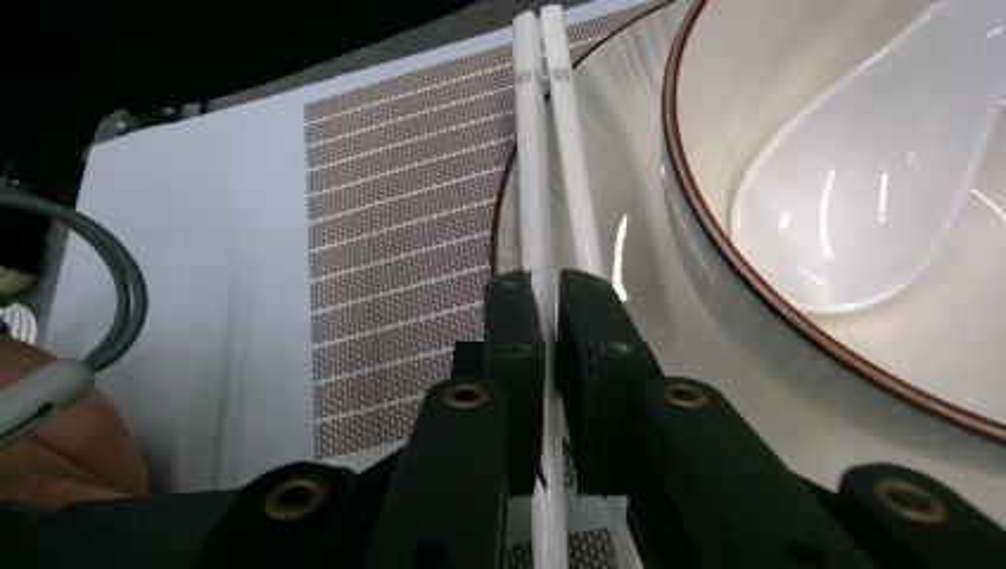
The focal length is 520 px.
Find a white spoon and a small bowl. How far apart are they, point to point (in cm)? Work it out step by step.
White spoon: at (852, 190), depth ≈ 11.7 cm
Small bowl: at (762, 53), depth ≈ 12.0 cm
Difference across the image ≈ 3.8 cm
Depth difference = 12.0 - 11.7 = 0.3 cm
Total distance = √(difference across the image² + depth difference²) = √(3.8² + 0.3²) = 3.8 cm
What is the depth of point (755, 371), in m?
0.139
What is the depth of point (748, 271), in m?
0.076
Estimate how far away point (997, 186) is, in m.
0.114
